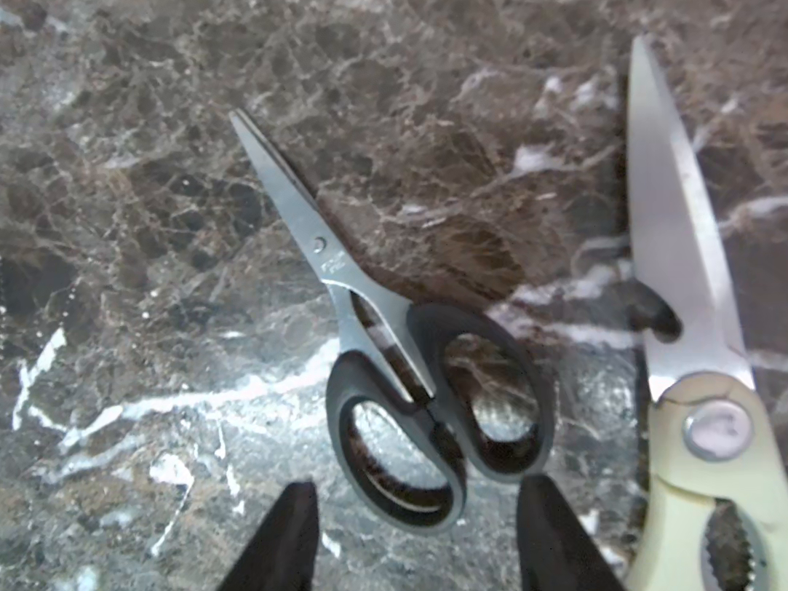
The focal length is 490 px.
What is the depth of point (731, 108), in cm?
11.4
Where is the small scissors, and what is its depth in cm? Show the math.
Pixel: (435, 417)
Endpoints: (265, 137), (465, 458)
Size in the image = sqrt((465 - 265)**2 + (458 - 137)**2) = 378 px
Actual size ~ 9.8 cm
Distance from the camera = focal length * actual size / size in the image = 490 * 9.8 / 378 = 12.7 cm
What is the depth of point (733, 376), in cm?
11.6
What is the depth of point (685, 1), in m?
0.112
